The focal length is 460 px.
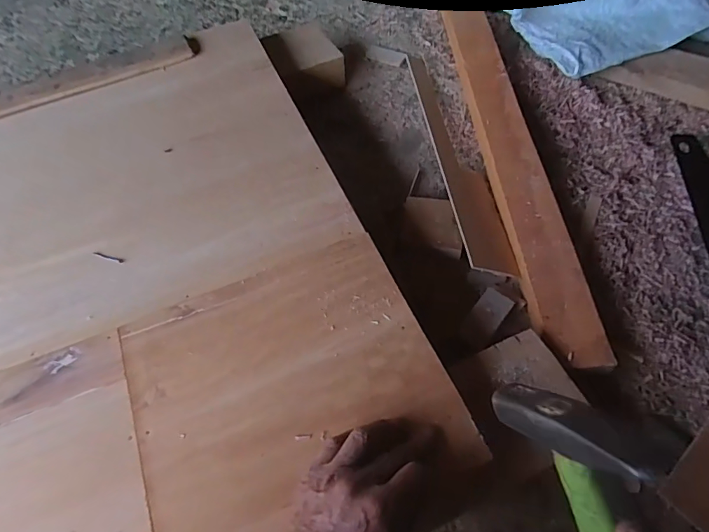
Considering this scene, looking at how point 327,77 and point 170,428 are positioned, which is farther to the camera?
point 327,77

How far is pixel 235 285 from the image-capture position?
1.605ft

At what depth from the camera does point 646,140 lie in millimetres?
684

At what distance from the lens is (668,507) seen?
1.443ft

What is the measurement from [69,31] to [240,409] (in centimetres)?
92.9

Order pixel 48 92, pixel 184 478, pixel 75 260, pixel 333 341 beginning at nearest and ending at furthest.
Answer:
1. pixel 184 478
2. pixel 333 341
3. pixel 75 260
4. pixel 48 92

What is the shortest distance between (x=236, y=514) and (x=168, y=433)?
96 mm

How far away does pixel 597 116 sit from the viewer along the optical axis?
0.714 metres

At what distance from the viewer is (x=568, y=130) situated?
707mm

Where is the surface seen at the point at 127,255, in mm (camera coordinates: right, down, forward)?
(-252, -11, 517)

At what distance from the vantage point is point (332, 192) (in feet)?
1.808

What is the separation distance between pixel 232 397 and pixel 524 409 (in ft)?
0.938

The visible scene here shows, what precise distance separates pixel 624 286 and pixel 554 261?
0.332 feet

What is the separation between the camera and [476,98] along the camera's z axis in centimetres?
70.1

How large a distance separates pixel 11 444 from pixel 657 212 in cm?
76.8

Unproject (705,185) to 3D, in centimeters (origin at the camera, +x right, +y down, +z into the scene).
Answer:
(43.5, -9.9, 57.6)

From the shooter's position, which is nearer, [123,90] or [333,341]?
[333,341]

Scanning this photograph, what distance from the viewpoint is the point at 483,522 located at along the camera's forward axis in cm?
45.9

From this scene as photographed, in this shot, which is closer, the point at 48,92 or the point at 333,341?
the point at 333,341

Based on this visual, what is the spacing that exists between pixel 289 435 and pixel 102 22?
96.1cm

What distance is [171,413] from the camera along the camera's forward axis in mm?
424

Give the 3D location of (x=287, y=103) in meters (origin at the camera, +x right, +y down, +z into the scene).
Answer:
(-0.091, -0.222, 0.635)

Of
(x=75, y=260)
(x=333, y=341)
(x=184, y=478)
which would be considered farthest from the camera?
(x=75, y=260)
